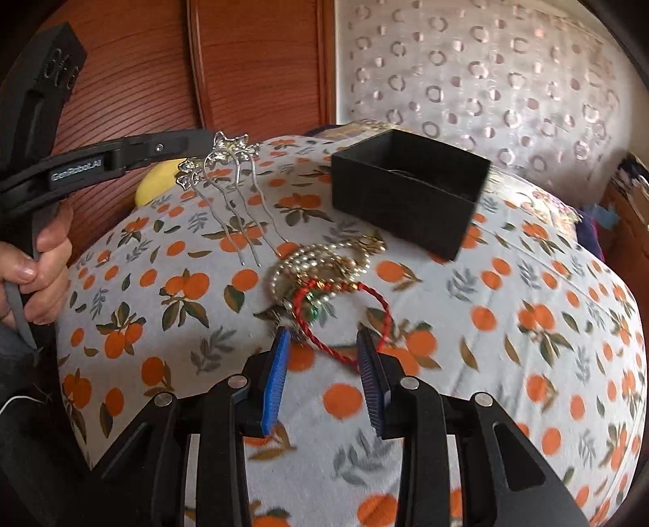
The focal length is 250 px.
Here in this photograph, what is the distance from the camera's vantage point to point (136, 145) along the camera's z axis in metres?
0.086

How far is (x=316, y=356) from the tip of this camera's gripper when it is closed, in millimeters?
17

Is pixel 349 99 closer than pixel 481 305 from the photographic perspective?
No

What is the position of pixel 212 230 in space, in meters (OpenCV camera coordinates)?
(-0.108, -0.042, 0.225)

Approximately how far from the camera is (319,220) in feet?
0.742

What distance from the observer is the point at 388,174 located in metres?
0.172

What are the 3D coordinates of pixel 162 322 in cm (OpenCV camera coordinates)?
(-12.0, 3.7, 15.6)

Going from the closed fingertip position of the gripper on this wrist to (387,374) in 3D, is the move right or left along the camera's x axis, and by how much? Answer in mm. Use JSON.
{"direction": "right", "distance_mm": 22}

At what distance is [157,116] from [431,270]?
35.26 inches

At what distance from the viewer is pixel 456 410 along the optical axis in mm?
63

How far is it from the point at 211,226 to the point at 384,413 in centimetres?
22.9

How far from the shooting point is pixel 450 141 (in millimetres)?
1613

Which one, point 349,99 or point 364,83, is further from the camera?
point 349,99

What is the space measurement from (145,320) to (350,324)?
156mm

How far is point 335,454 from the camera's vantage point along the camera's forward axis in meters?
0.101

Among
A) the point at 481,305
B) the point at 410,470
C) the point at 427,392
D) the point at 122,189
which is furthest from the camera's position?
the point at 122,189

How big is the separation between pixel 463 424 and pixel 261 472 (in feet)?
0.324

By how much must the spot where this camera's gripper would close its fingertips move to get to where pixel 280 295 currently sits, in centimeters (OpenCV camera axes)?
(-3.0, -2.1, 4.0)

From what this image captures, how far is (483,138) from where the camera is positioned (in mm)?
1418

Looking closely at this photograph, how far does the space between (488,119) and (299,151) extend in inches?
72.88

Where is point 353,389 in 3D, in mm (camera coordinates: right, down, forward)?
(17, 63, 125)

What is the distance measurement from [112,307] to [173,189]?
20.6cm

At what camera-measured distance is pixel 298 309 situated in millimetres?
151

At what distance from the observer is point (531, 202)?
0.764 metres

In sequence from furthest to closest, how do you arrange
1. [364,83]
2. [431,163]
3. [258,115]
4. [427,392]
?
[364,83], [258,115], [431,163], [427,392]

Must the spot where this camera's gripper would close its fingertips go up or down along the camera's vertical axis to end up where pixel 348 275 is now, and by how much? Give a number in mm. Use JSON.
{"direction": "up", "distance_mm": 35}

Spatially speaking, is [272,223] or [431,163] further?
[431,163]
